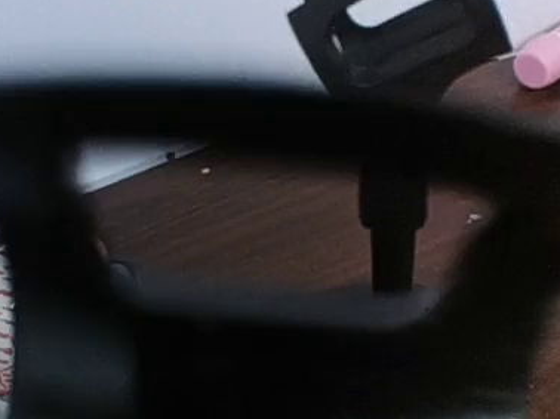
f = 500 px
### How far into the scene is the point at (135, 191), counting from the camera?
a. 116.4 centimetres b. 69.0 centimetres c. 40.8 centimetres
c. 40.8 centimetres

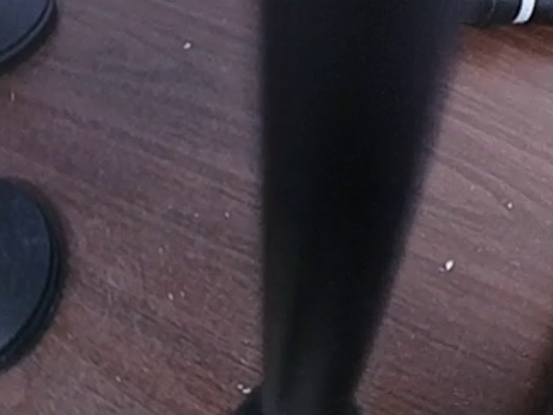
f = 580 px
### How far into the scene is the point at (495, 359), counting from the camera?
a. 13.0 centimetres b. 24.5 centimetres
b. 24.5 centimetres

